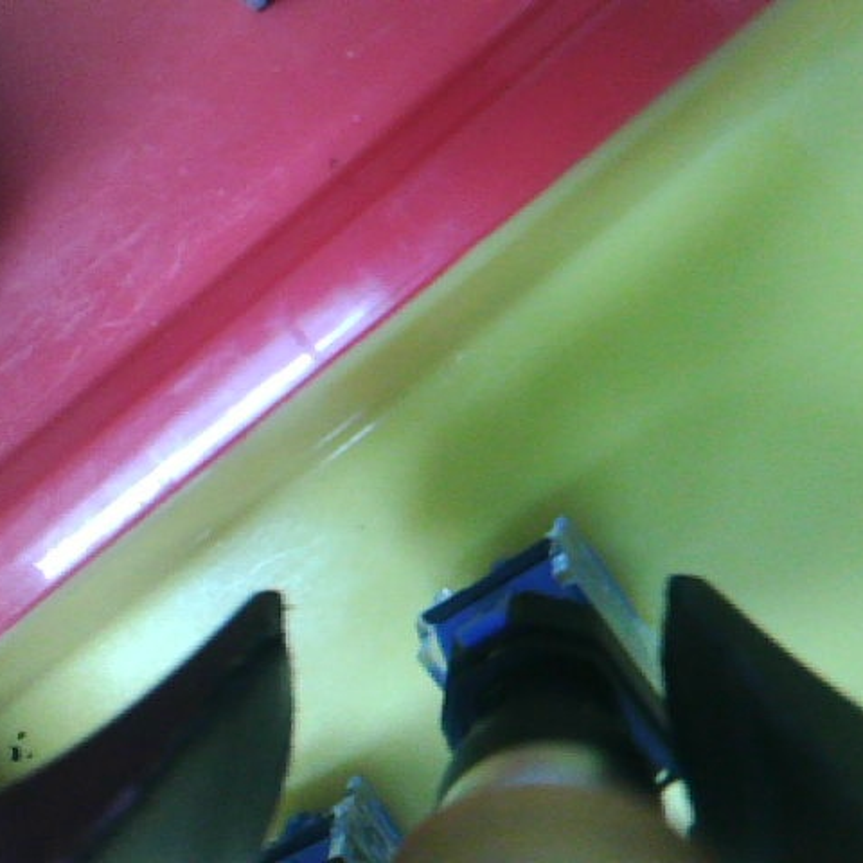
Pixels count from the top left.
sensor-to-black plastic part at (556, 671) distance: 12 cm
